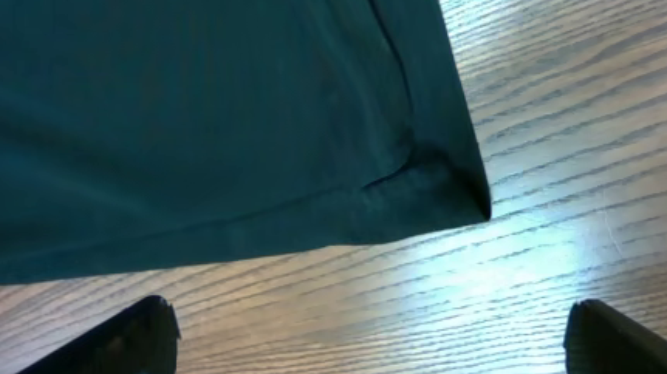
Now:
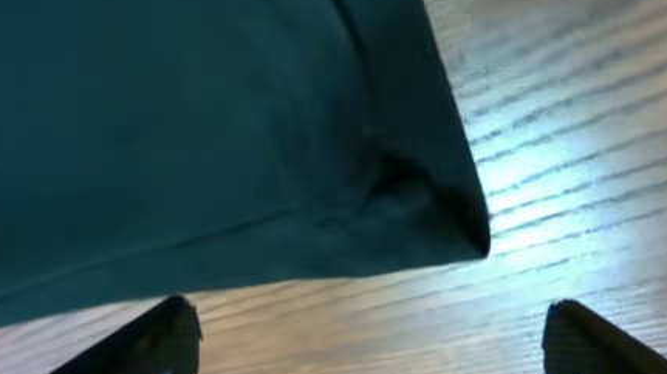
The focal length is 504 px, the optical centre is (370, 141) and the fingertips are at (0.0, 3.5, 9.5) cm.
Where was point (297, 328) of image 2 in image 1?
[313, 306]
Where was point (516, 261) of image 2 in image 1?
[489, 250]
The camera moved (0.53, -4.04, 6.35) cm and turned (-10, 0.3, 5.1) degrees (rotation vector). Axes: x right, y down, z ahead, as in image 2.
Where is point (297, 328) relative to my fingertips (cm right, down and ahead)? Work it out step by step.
Same point in image 1: (313, 306)
Lens distortion: small
With the camera's turn undone = (313, 306) rotated by (10, -0.3, -5.1) degrees = (323, 217)
Disparity in y = 217 - 328 = -111 px
Pixels from centre = 217 - 141 = 76 px
Depth = (focal length * move down - pixels from centre * move ahead) / disparity = (504 * (-4.04) - 76 * 6.35) / (-111) = (-2036.16 - 482.6) / (-111) = -2518.76 / (-111) = 22.7 cm
Right of the camera = (x - centre x) * depth / focal length = (297 - 370) * 22.7 / 504 = -3.3 cm
Down from the camera = (y - centre y) * depth / focal length = (328 - 141) * 22.7 / 504 = 8.4 cm
Offset = (right, down, depth) - fingertips = (-3.3, 8.4, 22.7) - (0.0, 3.5, 9.5) = (-3.3, 4.9, 13.2) cm
If I closed now, would that point be between the fingertips? no
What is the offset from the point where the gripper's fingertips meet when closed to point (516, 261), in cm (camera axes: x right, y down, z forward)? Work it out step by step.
Same point in image 1: (489, 250)
Lens distortion: small
With the camera's turn undone = (489, 250) rotated by (10, -0.3, -5.1) degrees = (489, 150)
Disparity in y = 150 - 261 = -111 px
Pixels from centre = 150 - 141 = 9 px
Depth = (focal length * move down - pixels from centre * move ahead) / disparity = (504 * (-4.04) - 9 * 6.35) / (-111) = (-2036.16 - 57.15) / (-111) = -2093.31 / (-111) = 18.9 cm
Right of the camera = (x - centre x) * depth / focal length = (516 - 370) * 18.9 / 504 = 5.5 cm
Down from the camera = (y - centre y) * depth / focal length = (261 - 141) * 18.9 / 504 = 4.5 cm
Offset = (right, down, depth) - fingertips = (5.5, 4.5, 18.9) - (0.0, 3.5, 9.5) = (5.5, 1.0, 9.4) cm
If I closed now, would that point be between the fingertips? no
